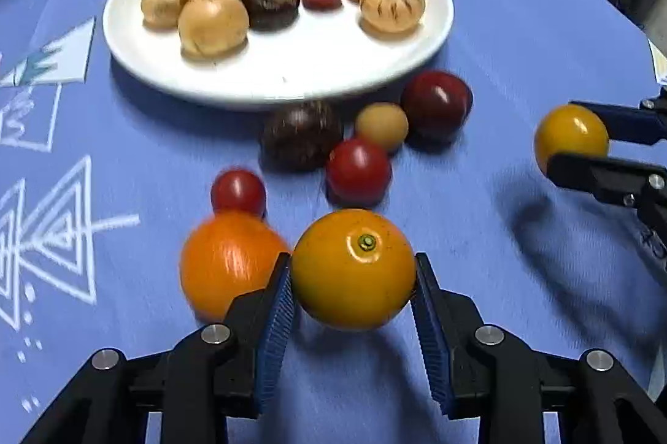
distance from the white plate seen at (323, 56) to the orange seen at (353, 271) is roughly 18 centimeters
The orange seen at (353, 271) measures 4 centimeters across.
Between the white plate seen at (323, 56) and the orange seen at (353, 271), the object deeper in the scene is the white plate.
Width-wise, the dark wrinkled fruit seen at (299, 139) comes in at 4 centimeters.
